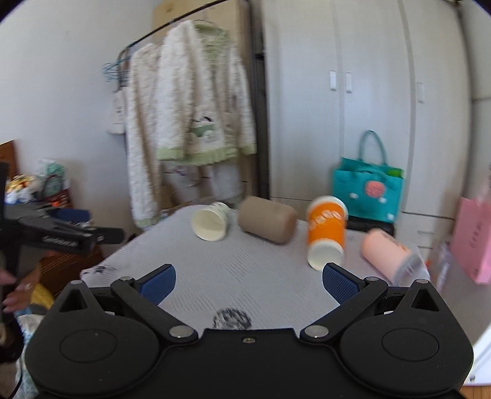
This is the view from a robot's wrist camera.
Operator: Asked which side of the orange cup located at (328, 212) the white paper cup located at (210, 220) is on, which answer would be a lie, right or left?
Robot: right
Operator: From a fixed spot the same distance from both, which of the white paper cup located at (210, 220) or the teal bag located at (370, 190) would need more zoom to fill the frame?
Robot: the white paper cup
Operator: The teal bag located at (370, 190) is bigger than the white paper cup located at (210, 220) in real life: true or false?
Robot: true
Operator: If this photo were rotated a quarter turn clockwise, would the orange cup located at (328, 212) end up below or above the white paper cup located at (210, 220)?
Robot: below
